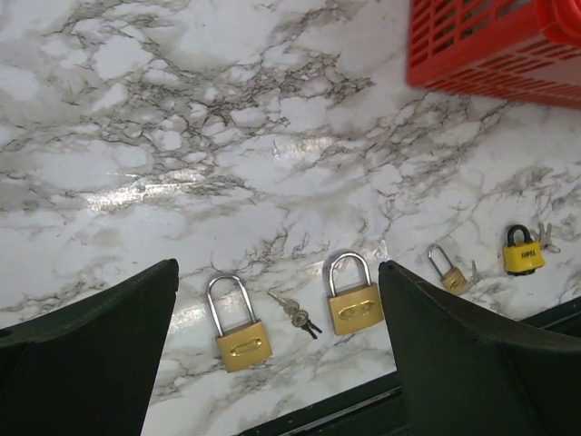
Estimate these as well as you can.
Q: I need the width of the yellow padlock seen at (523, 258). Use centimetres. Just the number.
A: 5
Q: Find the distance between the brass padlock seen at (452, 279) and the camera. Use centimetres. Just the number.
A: 48
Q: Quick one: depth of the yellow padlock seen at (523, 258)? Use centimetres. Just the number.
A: 49
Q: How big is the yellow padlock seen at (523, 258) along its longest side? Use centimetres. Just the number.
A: 7
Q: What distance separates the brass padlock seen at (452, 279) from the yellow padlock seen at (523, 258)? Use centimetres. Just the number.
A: 11
